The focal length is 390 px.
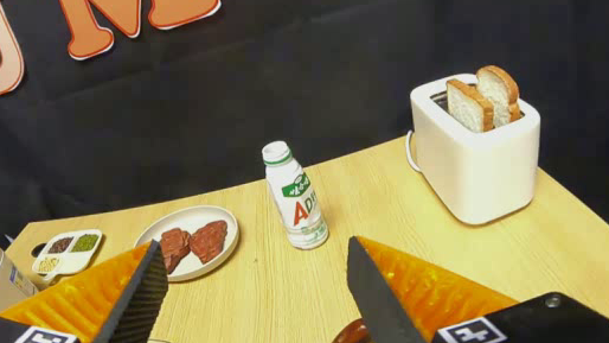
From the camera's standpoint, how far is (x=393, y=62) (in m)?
0.74

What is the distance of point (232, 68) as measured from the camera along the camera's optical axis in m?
0.73

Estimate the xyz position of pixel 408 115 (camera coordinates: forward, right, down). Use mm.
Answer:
(816, 232, -130)

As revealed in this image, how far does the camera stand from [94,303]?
0.335 feet

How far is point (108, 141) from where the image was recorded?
0.82m

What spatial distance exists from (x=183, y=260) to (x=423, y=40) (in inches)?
26.16

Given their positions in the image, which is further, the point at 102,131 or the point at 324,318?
the point at 102,131

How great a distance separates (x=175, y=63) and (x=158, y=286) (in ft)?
2.23

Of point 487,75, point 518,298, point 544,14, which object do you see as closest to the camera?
point 518,298

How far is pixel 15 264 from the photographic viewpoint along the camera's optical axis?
27.34 inches

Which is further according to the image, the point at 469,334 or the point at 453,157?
the point at 453,157

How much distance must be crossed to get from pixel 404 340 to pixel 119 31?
30.96 inches

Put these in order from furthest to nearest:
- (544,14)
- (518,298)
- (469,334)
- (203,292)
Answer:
(544,14), (203,292), (518,298), (469,334)

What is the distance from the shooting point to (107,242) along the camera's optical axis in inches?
28.70

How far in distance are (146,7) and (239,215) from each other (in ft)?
1.65

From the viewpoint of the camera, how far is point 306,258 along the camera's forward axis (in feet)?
1.88

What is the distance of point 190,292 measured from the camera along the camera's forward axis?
561 mm

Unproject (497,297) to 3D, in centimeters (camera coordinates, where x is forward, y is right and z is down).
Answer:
(10.9, 6.4, 5.1)

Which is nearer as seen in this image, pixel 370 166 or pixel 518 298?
pixel 518 298

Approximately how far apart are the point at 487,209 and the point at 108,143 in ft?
2.64

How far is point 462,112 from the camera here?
1.557ft

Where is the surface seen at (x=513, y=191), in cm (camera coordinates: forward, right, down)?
(46.3, 28.2, 4.8)

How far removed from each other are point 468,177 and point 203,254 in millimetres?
432
